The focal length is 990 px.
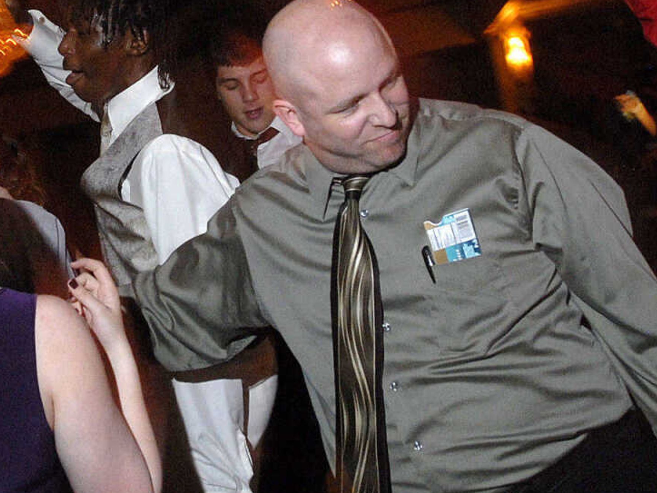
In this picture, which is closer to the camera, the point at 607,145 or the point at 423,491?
the point at 423,491

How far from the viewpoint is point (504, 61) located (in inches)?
397

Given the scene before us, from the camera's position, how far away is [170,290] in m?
1.82

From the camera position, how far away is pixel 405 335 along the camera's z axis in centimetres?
159

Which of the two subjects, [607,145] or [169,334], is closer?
[169,334]

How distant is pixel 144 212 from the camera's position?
2030mm

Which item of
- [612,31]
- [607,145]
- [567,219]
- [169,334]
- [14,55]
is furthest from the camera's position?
[612,31]

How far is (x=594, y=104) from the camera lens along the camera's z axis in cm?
863

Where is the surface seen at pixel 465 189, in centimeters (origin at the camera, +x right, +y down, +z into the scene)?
(21, -9, 158)

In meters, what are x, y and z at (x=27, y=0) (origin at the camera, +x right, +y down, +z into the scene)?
(-2.22, -1.81, 7.19)

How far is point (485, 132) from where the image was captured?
159cm

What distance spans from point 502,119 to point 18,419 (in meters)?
0.88

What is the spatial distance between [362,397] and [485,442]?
0.20 meters

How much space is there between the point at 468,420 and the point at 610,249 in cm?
34

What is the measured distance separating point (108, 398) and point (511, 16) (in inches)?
346

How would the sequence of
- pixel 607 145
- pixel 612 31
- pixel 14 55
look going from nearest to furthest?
pixel 14 55, pixel 607 145, pixel 612 31

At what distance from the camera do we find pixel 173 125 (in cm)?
215

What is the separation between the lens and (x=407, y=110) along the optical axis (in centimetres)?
159

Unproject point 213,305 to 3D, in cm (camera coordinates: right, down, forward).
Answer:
(-21, 11, 179)

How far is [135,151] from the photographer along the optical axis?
6.79 ft

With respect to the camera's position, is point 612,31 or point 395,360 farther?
point 612,31

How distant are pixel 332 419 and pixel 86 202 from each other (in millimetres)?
6665

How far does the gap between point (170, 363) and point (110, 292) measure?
0.99 ft
